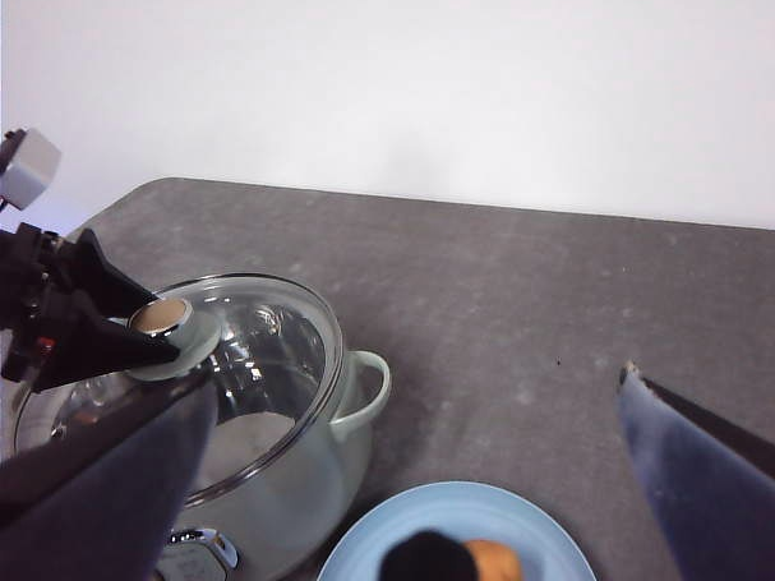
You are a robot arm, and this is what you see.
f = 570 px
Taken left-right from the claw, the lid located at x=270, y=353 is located 134 mm to the left.
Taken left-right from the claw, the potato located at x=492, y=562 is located 48 mm to the right.
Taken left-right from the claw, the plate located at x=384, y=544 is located 25 mm to the left.
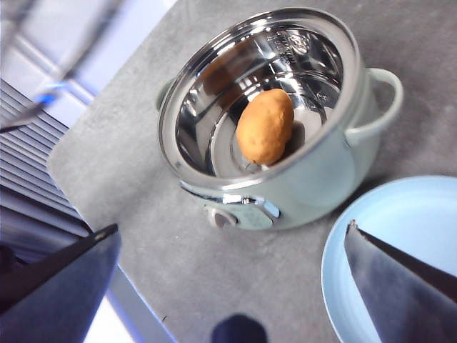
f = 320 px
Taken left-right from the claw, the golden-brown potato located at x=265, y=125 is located 36 mm to the right.
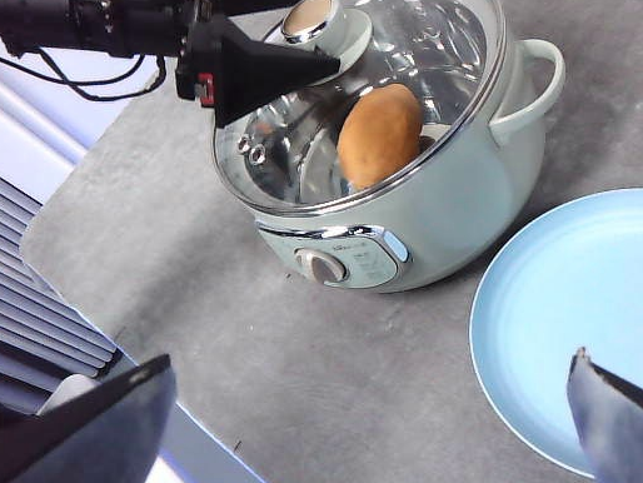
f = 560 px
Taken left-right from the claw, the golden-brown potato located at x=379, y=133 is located 5 mm to the right.
